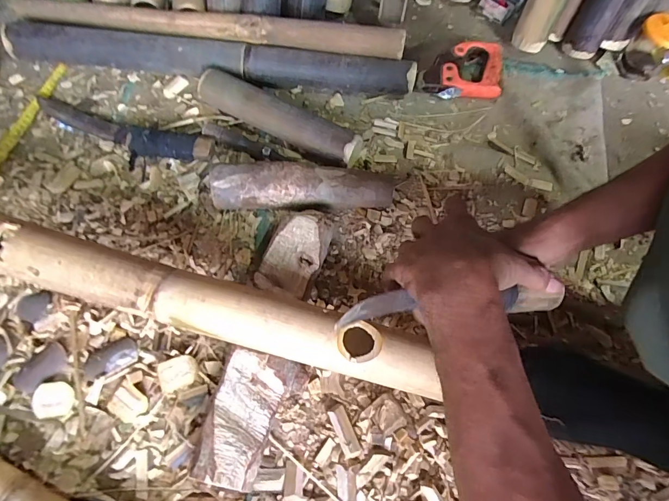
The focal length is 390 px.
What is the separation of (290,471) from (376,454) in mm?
100

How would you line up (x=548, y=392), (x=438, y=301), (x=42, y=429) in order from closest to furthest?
(x=438, y=301) → (x=548, y=392) → (x=42, y=429)

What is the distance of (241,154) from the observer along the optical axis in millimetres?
605

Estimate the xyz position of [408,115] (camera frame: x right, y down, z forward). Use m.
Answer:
(0.125, -0.228, 0.658)

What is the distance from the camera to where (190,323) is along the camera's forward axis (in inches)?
15.94

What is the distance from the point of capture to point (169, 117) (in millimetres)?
621

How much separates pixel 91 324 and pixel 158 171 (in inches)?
9.25

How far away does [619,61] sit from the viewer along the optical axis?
74.2 cm

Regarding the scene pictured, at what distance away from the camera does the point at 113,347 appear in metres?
0.473

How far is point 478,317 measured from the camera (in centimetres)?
26.0

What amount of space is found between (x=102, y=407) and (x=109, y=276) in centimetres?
16.4

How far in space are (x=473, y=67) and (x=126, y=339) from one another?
2.349ft

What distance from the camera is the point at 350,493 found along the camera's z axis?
0.433 m

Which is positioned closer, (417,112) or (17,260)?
(17,260)

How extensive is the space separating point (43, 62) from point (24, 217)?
0.926ft

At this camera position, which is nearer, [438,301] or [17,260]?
[438,301]

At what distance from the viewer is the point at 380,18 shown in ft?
2.251

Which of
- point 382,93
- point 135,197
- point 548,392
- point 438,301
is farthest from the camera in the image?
point 382,93

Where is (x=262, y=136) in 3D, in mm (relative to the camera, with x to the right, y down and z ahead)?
(-114, -182, 620)

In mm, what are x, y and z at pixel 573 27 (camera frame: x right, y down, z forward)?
(445, -415, 726)

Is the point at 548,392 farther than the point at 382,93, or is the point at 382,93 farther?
the point at 382,93

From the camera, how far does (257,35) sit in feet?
2.016

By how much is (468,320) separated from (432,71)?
0.551m
